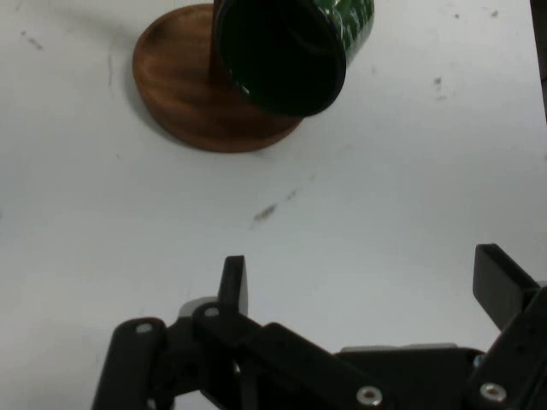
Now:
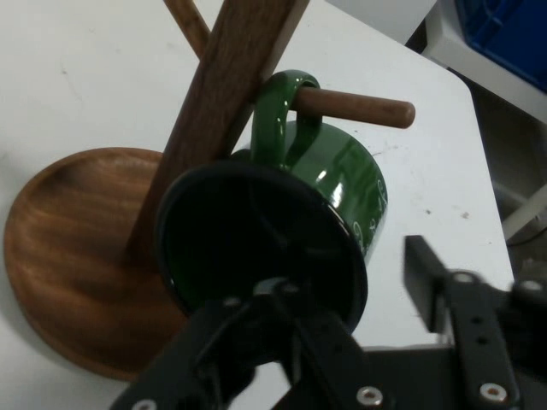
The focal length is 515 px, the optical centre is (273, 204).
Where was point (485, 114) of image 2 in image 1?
out of view
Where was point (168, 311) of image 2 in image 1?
[242, 108]
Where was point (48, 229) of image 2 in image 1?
[158, 67]
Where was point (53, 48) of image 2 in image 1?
out of view
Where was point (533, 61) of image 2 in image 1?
out of view
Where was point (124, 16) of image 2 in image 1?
out of view
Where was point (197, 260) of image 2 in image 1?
[248, 65]
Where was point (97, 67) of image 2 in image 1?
out of view
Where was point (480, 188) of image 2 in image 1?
out of view
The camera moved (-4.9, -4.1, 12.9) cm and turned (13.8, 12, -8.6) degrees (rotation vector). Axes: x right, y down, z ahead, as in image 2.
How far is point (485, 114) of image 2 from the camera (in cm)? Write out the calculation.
In image 1: out of view, so can't triangulate
Depth by eye: about 148.0 cm
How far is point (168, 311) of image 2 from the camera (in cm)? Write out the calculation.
In image 1: (242, 108)
Lens distortion: small
With the camera's turn undone = (242, 108) rotated by (-13.8, -12, 8.6) degrees = (138, 220)
Disparity in y = 220 - 311 = -91 px
Pixels from centre = 220 - 204 = 16 px
Depth = (focal length * move down - pixels from centre * move ahead) / disparity = (515 * (-4.1) - 16 * 12.9) / (-91) = (-2111.5 - 206.4) / (-91) = -2317.9 / (-91) = 25.5 cm
